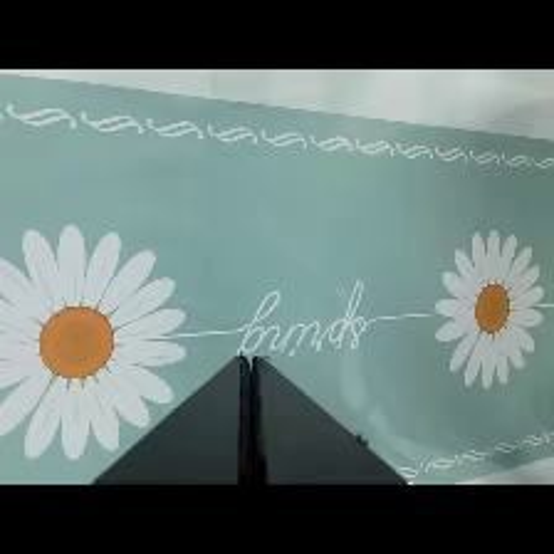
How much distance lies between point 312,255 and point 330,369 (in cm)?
7.7

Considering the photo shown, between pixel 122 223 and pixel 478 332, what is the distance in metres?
0.289

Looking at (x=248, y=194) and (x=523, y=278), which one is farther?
(x=523, y=278)

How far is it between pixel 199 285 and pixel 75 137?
104 millimetres

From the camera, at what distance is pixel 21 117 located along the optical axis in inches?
11.44

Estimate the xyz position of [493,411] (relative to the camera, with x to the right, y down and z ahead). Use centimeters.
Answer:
(18.7, 9.9, 47.1)

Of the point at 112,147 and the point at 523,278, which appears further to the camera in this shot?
the point at 523,278

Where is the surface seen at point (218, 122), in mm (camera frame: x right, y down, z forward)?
(-22, -95, 341)

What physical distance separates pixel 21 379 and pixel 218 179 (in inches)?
6.00

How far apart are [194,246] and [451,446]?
256 millimetres

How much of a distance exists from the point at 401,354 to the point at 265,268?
128mm

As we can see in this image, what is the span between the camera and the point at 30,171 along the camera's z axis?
0.295 meters

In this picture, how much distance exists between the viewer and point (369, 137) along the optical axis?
1.295ft

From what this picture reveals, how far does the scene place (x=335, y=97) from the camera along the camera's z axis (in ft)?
1.243

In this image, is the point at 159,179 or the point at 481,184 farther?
the point at 481,184

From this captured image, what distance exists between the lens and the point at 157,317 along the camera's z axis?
1.089 feet

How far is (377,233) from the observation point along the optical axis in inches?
15.90

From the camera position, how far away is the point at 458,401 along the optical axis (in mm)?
452

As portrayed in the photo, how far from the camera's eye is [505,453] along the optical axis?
1.573 feet

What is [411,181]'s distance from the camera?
0.415m

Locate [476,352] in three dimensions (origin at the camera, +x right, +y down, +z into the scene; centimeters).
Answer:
(16.8, 5.1, 45.9)
